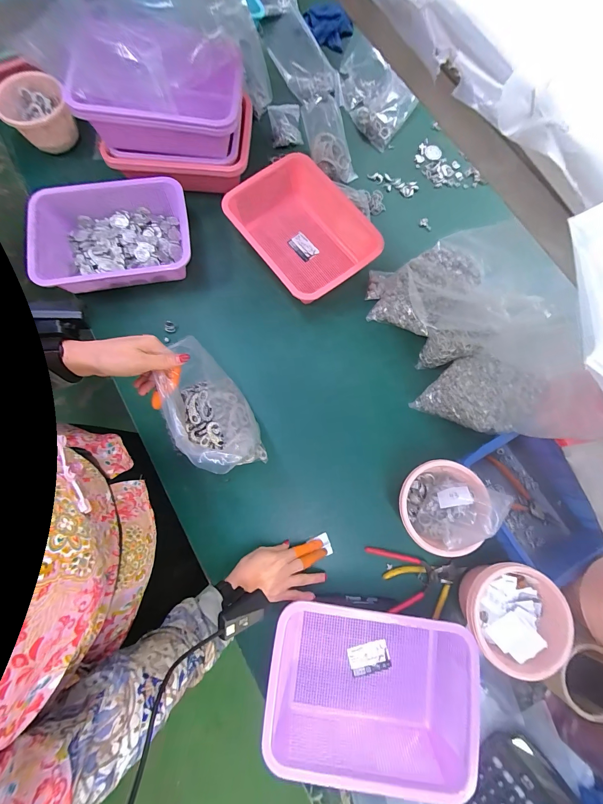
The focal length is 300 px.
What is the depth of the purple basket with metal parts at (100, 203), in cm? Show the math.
Opposite edges: (26, 245), (189, 227)
True size ~ 34.7 cm
Apparent size = sqrt((189 - 26)**2 + (245 - 227)**2) = 164 px
Depth = focal length * true size / apparent size = 300 * 34.7 / 164 = 63.5 cm
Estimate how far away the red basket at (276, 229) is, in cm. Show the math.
Opposite edges: (260, 170), (350, 278)
True size ~ 31.0 cm
Apparent size = sqrt((350 - 260)**2 + (278 - 170)**2) = 141 px
Depth = focal length * true size / apparent size = 300 * 31.0 / 141 = 66.0 cm
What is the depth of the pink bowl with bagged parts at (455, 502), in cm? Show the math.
Opposite edges: (406, 478), (493, 536)
True size ~ 18.7 cm
Apparent size = sqrt((493 - 406)**2 + (536 - 478)**2) = 105 px
Depth = focal length * true size / apparent size = 300 * 18.7 / 105 = 53.4 cm
